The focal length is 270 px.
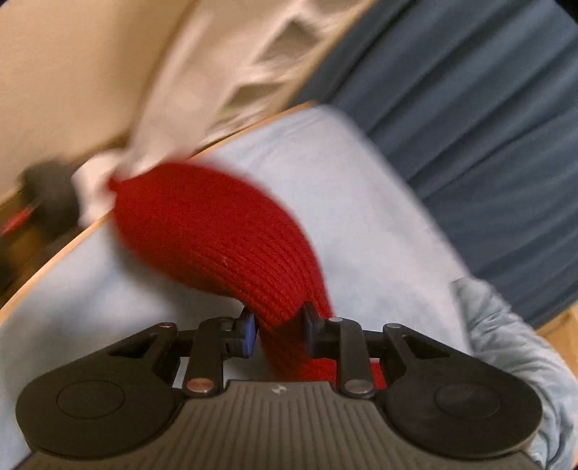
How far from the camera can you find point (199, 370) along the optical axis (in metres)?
0.069

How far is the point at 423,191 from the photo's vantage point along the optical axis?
42.12 inches

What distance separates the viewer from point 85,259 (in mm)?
152

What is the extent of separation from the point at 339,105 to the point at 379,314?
92.6 centimetres

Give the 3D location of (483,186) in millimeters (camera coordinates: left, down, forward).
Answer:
(-896, -255, 928)

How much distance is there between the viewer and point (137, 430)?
0.040 metres

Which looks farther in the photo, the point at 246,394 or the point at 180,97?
the point at 180,97

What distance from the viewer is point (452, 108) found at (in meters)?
0.816

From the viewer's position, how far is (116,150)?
71.9 cm

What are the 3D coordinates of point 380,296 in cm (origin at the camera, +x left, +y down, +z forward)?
(-14.8, 7.8, 37.9)

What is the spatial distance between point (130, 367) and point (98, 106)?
0.745 meters

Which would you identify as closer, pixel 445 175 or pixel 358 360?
pixel 358 360

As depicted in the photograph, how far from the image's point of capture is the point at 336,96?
3.180 feet

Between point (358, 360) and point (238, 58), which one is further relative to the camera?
point (238, 58)

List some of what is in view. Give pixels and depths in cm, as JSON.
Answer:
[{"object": "red knit sock", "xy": [217, 231], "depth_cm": 13.9}]

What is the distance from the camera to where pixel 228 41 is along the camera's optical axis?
0.551 metres

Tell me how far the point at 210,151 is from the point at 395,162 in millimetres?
967

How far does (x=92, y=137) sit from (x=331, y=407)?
838mm
